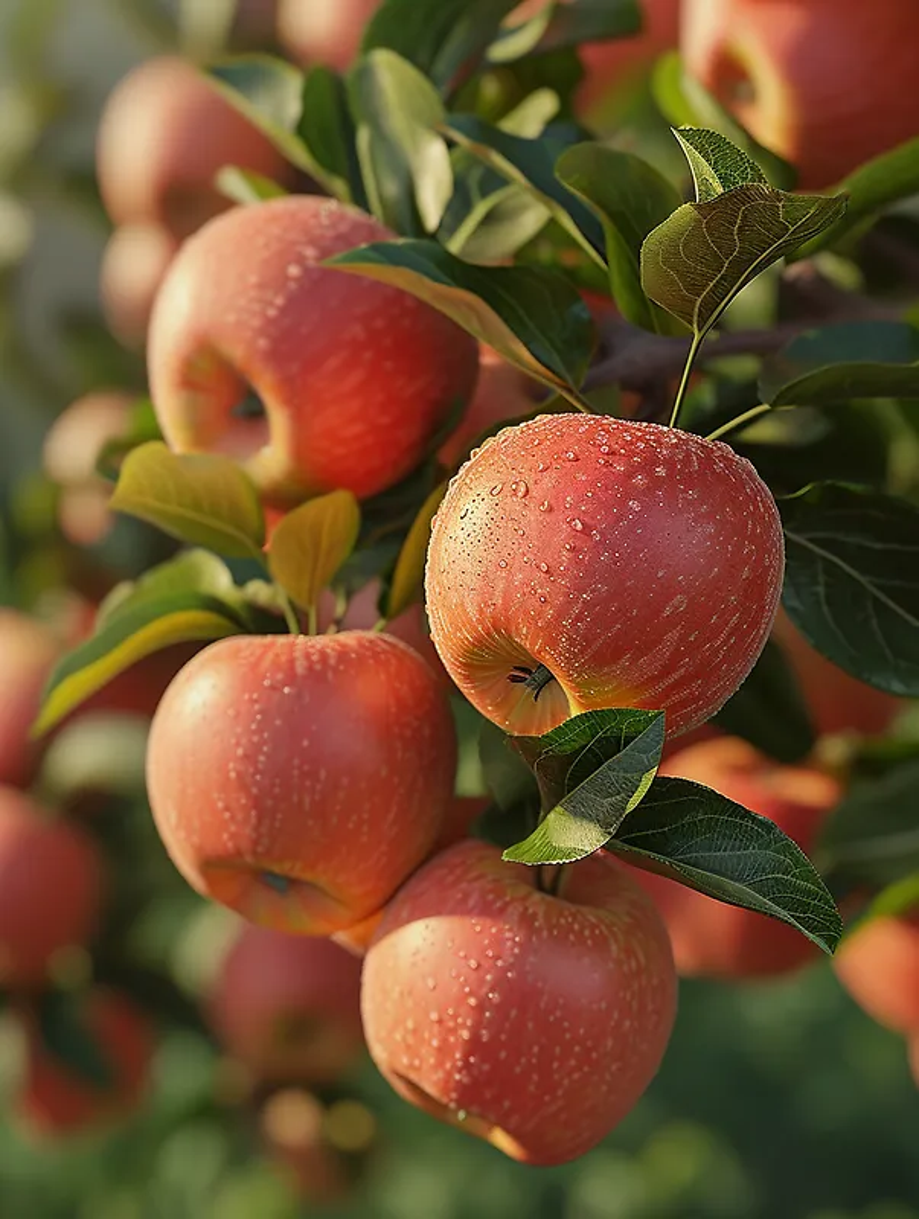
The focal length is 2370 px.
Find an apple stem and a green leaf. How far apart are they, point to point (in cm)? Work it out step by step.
Apple stem: at (686, 377), depth ≈ 52.1 cm
Green leaf: at (489, 305), depth ≈ 57.6 cm
Gap in the image plane ≈ 4.8 cm
Depth gap = 57.6 - 52.1 = 5.5 cm
Straight-line distance = √(gap in the image plane² + depth gap²) = √(4.8² + 5.5²) = 7.3 cm
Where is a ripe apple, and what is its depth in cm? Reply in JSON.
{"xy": [601, 573], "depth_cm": 48.6}
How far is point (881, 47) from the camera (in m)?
0.674
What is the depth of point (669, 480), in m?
0.495
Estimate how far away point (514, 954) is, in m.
0.553
